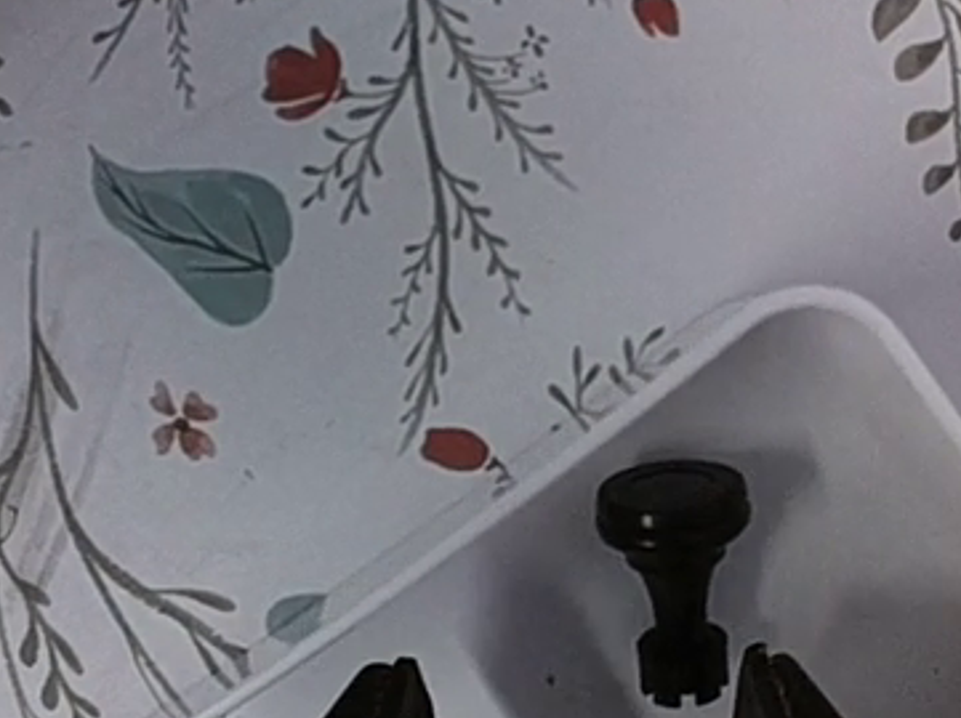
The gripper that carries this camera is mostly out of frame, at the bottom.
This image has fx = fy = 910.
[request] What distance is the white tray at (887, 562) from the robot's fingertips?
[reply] 0.043m
